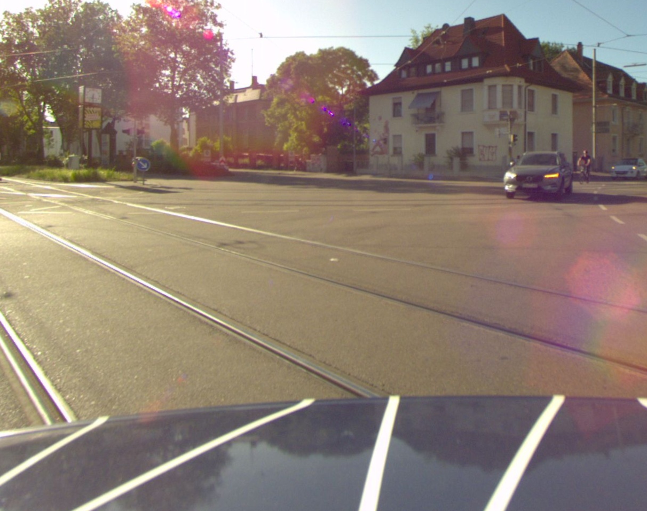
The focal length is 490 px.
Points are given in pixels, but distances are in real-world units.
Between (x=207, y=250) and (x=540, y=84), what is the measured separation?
3326cm

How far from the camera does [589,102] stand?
43.6m

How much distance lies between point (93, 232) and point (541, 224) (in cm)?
991

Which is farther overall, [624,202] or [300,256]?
[624,202]

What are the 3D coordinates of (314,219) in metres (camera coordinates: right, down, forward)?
(-0.13, -0.92, 12.41)

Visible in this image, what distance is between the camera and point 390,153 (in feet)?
129

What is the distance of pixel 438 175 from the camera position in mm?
35930

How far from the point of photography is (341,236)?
9861 mm

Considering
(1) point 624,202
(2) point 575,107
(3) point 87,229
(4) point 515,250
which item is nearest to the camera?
(4) point 515,250

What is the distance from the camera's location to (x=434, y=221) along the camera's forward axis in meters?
11.7

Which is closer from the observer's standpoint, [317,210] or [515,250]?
[515,250]

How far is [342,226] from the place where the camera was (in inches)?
442

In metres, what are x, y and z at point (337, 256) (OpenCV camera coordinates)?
(0.29, 0.00, 8.17)

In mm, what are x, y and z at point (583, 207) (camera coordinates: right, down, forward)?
(8225, -1377, 14314)

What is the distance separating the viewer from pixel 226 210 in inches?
597

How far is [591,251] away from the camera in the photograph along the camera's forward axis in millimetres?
7748

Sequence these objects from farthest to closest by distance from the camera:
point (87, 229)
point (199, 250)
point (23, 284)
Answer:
point (87, 229), point (199, 250), point (23, 284)

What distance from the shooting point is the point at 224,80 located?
4028 cm

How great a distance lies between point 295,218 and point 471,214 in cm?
476

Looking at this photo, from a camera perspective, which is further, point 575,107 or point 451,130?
point 575,107

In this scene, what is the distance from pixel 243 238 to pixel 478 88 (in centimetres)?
2975

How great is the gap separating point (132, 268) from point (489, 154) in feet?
103

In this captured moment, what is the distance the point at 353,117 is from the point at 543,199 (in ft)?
104
